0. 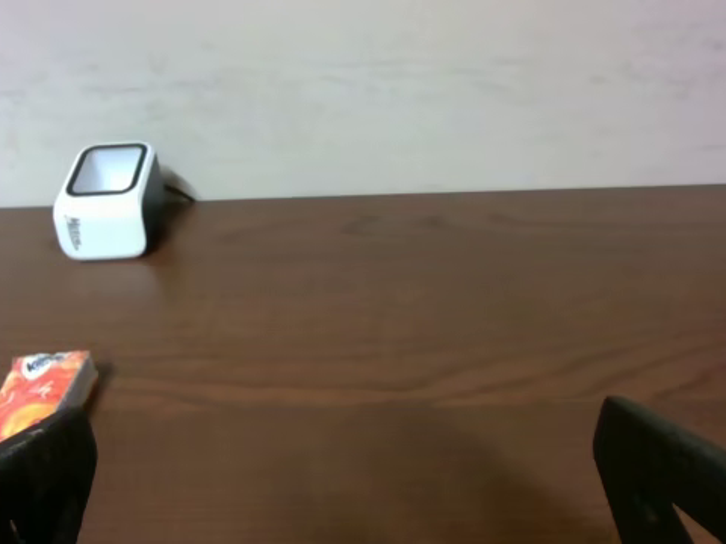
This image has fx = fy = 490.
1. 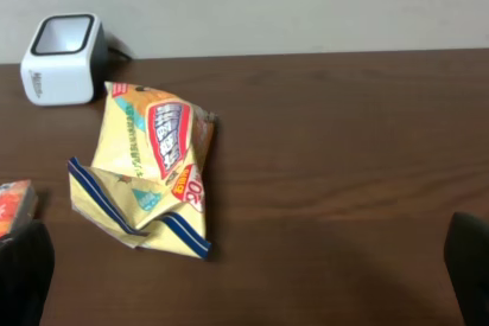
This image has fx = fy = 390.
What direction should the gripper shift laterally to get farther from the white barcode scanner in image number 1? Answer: right
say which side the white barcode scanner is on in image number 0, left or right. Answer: left
